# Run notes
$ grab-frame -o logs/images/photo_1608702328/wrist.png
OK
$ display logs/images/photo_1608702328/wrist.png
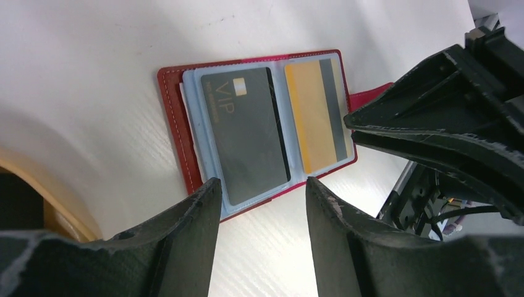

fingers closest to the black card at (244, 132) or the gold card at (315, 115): the black card
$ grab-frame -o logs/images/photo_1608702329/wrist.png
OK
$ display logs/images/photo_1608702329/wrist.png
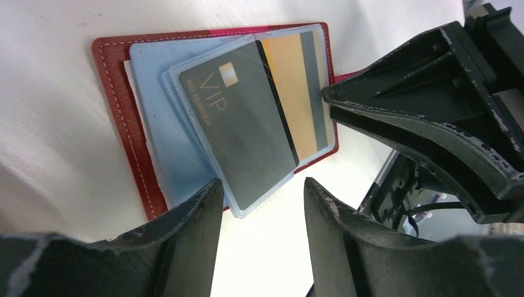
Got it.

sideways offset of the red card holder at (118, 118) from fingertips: left: 6.7 cm
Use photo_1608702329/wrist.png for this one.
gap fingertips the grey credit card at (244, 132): 3.2 cm
